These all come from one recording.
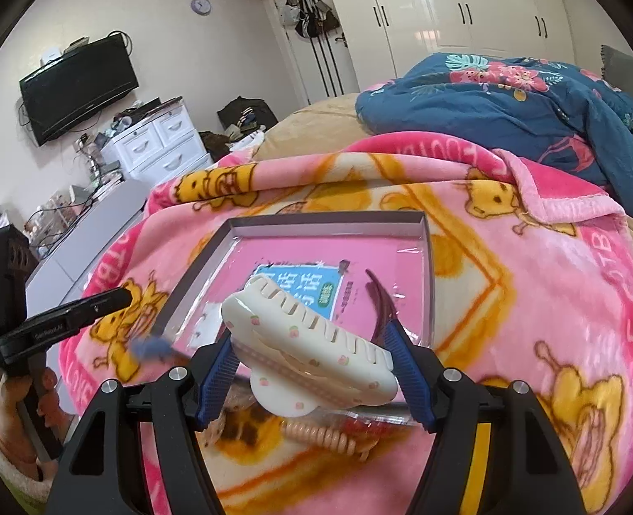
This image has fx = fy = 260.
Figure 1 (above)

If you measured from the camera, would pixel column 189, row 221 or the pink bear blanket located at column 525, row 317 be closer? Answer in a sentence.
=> It's the pink bear blanket located at column 525, row 317.
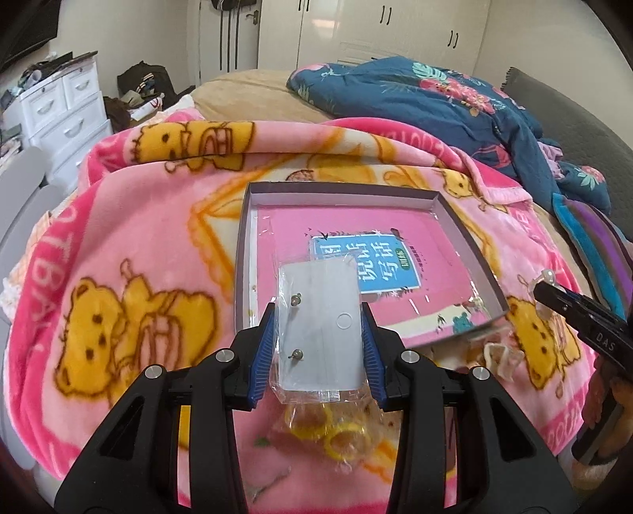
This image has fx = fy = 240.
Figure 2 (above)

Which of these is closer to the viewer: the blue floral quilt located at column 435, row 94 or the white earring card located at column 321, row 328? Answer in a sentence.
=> The nearer one is the white earring card.
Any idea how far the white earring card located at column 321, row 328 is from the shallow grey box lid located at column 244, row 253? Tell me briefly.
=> Approximately 164 mm.
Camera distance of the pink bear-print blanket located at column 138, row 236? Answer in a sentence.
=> That's 256 mm.
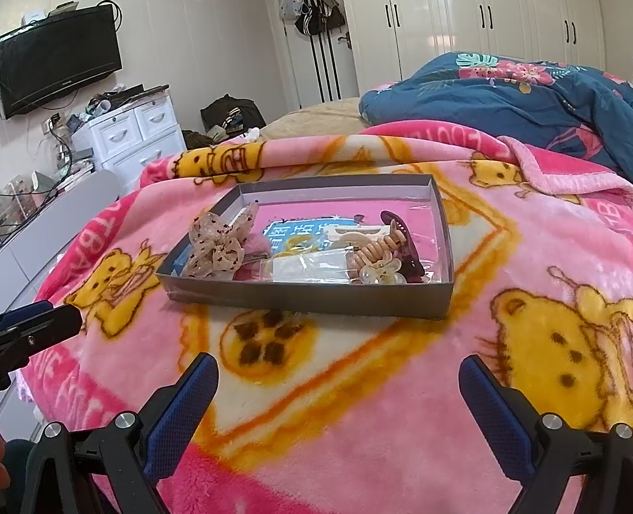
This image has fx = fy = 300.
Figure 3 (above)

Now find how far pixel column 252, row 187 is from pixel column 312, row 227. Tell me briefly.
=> Roughly 148 mm in a straight line.
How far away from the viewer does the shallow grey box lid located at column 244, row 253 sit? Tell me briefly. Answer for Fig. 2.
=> 248 mm or so.
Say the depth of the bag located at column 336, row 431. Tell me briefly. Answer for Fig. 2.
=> Estimated at 151 mm.
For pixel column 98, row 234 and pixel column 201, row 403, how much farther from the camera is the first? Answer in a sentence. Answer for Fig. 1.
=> It's 807 mm farther away.
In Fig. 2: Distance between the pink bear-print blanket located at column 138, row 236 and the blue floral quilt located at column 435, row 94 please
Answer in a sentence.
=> The distance is about 685 mm.
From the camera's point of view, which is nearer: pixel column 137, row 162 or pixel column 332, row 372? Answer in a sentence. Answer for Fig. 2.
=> That would be pixel column 332, row 372.
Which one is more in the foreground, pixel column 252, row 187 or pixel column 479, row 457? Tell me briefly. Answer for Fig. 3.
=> Looks like pixel column 479, row 457.
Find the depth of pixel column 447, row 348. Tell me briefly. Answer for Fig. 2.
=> Estimated at 227 mm.
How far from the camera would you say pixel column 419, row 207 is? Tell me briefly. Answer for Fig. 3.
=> 385 mm, roughly.
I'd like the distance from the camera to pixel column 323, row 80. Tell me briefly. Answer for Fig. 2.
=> Maybe 625 mm.
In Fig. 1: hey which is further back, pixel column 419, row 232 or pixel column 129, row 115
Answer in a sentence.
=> Pixel column 129, row 115 is the farther one.
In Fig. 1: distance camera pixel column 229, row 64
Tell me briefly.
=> Somewhere near 1836 mm.
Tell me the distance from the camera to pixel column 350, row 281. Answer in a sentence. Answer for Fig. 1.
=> Pixel column 350, row 281 sits about 291 mm away.
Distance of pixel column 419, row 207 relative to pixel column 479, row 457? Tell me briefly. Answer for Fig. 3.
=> Somewhere around 321 mm.
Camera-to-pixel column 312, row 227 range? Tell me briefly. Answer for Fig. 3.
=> About 381 mm from the camera.
